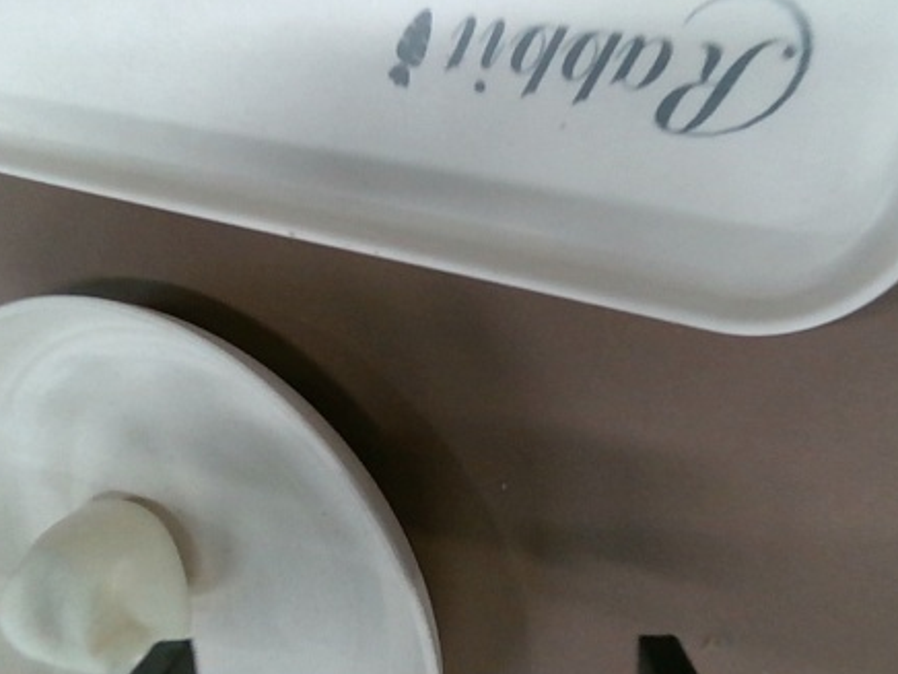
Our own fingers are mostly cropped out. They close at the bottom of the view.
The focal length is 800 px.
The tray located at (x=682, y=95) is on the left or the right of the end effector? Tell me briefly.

Right, judging by the image.

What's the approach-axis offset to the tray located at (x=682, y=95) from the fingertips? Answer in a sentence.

That'd be 0.008 meters.

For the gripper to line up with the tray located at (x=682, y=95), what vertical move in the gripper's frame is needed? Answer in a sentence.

I'd say 0.114 meters up.

